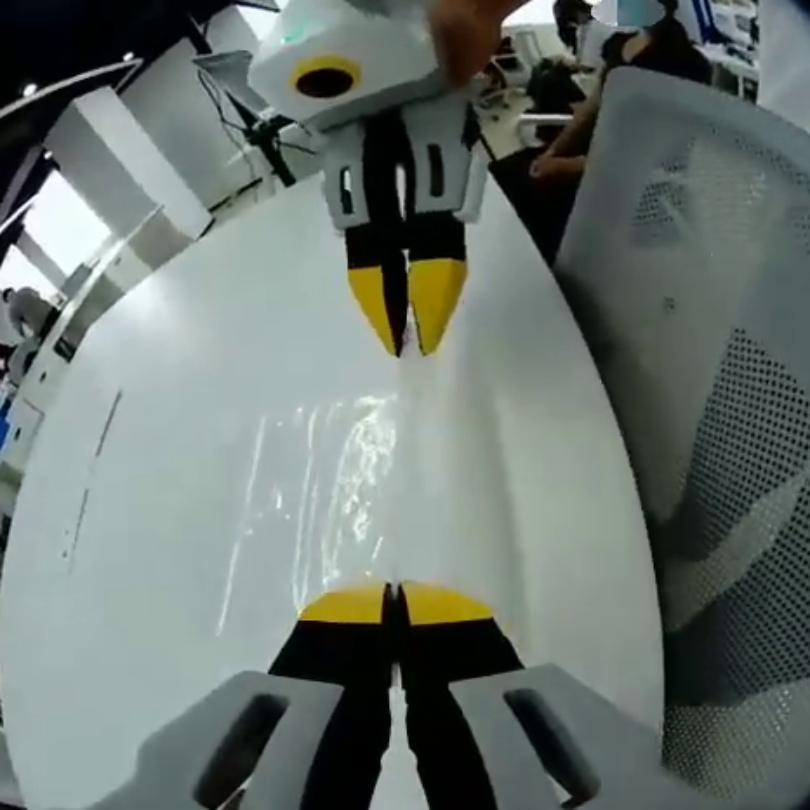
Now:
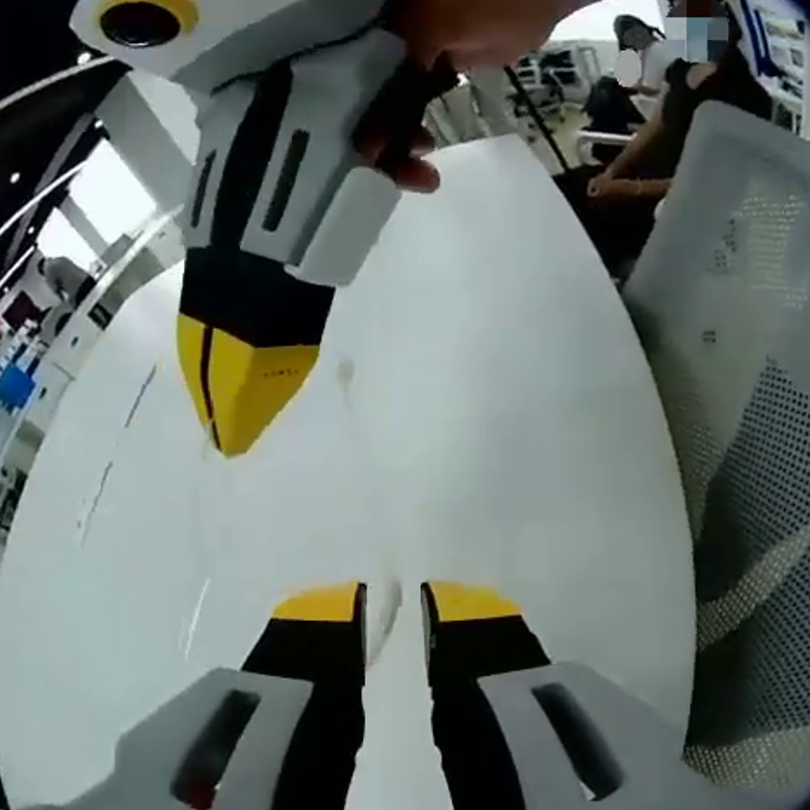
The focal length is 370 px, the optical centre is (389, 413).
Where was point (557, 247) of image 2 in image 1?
[494, 241]
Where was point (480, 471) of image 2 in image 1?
[427, 469]
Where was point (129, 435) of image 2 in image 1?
[102, 465]
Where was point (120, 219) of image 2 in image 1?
[76, 250]
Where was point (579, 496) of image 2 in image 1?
[525, 483]
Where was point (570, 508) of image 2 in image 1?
[518, 496]
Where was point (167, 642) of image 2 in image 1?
[157, 662]
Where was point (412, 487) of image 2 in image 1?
[364, 490]
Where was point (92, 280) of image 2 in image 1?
[56, 312]
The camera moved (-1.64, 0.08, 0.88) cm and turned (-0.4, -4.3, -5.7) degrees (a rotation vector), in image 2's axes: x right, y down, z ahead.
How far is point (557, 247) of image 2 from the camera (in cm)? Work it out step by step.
In image 1: (494, 241)
Lens distortion: too large to triangulate
Estimated depth ≈ 28.0 cm
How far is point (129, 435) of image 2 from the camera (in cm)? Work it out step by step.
In image 1: (102, 465)
Lens distortion: too large to triangulate
Estimated depth ≈ 40.2 cm
